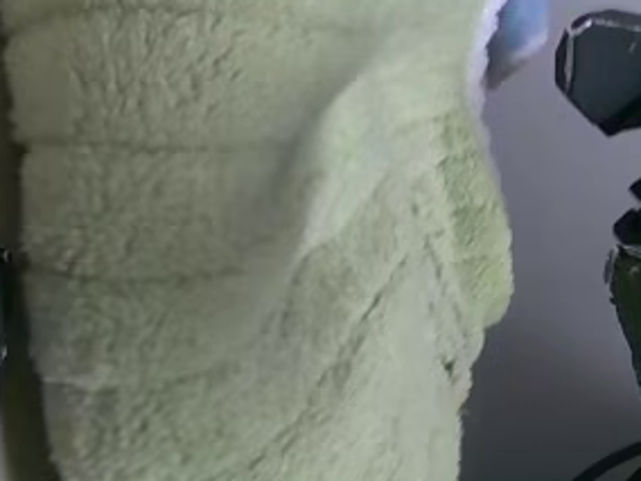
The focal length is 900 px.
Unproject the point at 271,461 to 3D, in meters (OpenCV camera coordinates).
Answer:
(-0.006, 0.025, 0.101)

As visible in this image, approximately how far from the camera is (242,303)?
99 millimetres

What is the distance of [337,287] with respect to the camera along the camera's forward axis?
0.113 metres

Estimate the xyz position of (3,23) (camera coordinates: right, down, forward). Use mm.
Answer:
(-37, -25, 100)

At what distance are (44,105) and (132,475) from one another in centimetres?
4.0

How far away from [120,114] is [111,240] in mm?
13

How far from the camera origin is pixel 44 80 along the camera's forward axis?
0.093 m

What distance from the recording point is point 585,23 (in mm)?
234

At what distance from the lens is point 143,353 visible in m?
0.092

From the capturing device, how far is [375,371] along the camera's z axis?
116mm

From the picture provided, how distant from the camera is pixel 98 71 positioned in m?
0.091

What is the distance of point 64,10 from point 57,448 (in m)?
0.047

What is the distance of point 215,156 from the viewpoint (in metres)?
0.095

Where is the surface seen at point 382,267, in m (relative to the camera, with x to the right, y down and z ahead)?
(0.008, 0.003, 0.121)

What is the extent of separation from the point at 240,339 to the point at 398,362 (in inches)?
1.28

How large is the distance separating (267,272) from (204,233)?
1.0 cm

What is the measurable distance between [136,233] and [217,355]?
1.6 cm

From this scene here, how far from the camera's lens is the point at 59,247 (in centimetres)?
9.1
